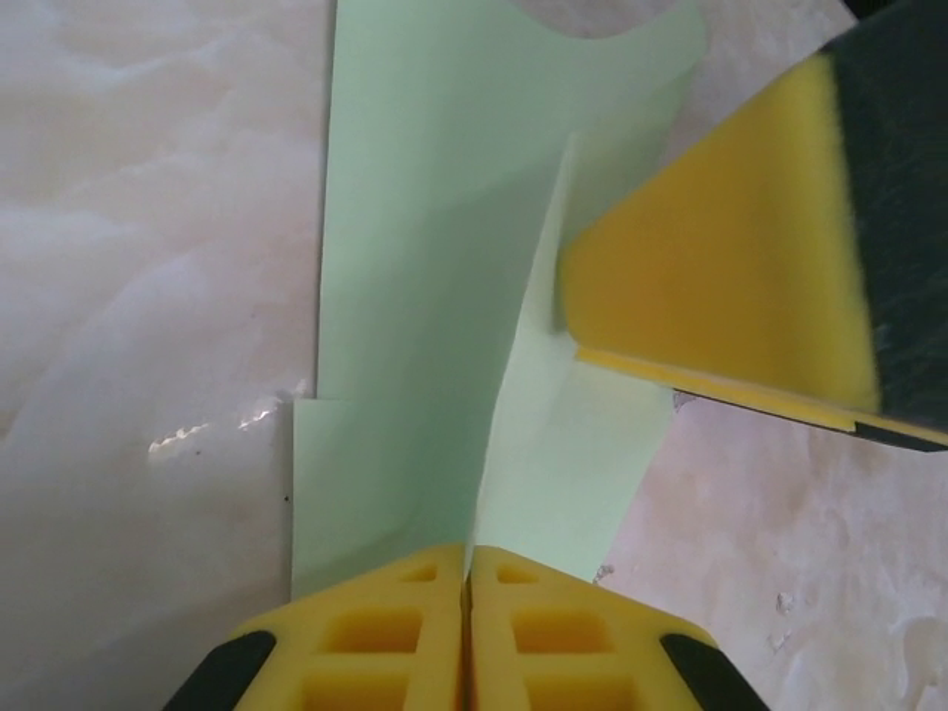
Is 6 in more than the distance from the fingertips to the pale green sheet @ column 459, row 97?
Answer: yes
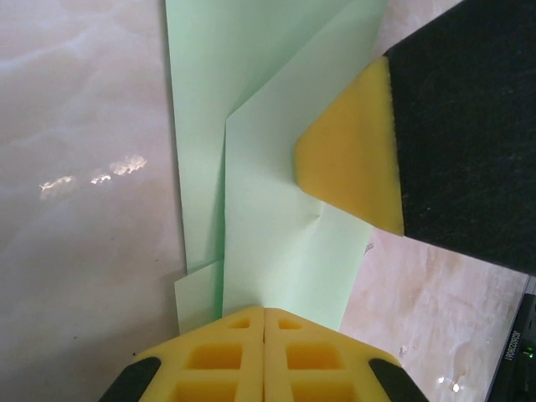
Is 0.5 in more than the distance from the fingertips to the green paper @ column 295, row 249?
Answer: no
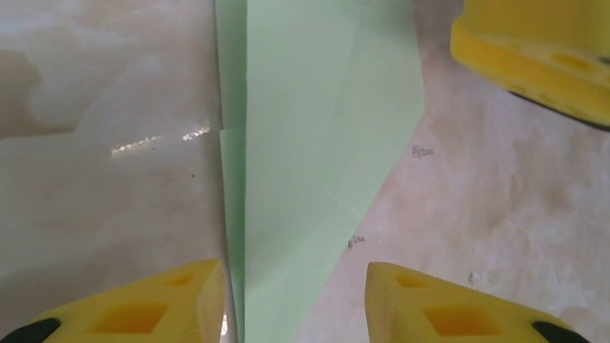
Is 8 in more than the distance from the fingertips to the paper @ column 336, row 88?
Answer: yes
